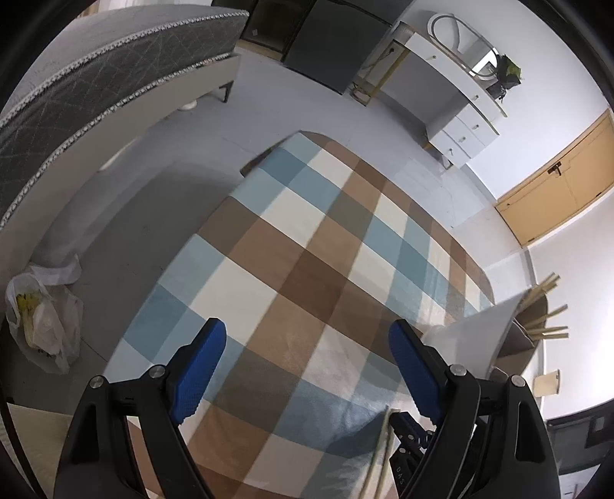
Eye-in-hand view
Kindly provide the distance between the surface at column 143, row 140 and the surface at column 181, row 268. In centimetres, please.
72.4 cm

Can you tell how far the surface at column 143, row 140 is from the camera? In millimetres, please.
590 mm

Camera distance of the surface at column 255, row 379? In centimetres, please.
19.0 cm

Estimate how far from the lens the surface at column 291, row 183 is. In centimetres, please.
29.8 cm

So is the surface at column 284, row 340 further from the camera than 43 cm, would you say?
No

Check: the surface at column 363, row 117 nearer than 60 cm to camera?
No

